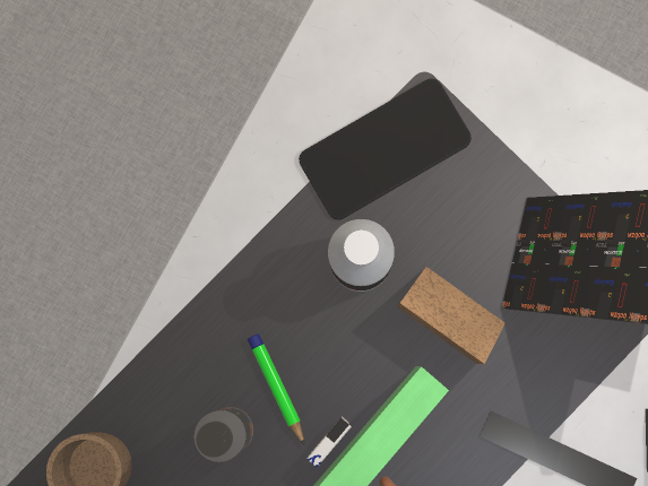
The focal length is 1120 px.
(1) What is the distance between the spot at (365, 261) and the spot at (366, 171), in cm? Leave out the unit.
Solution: 16.1
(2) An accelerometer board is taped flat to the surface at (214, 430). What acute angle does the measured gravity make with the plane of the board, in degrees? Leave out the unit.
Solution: 90
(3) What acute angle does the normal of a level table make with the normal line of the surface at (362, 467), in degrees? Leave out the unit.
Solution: 0
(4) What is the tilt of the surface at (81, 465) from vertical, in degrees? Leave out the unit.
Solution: 90
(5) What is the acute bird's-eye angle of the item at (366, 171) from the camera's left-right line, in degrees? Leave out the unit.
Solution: 30
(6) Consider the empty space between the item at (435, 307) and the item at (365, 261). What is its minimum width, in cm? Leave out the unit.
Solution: 2.5
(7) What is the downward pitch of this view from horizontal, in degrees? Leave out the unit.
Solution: 84
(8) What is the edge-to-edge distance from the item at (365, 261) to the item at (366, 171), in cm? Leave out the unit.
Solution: 1.5
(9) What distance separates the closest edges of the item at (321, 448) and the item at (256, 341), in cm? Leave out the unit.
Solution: 0.9
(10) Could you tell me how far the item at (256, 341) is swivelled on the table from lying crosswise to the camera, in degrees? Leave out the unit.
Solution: 64
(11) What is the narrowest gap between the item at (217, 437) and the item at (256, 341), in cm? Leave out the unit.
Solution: 3.0
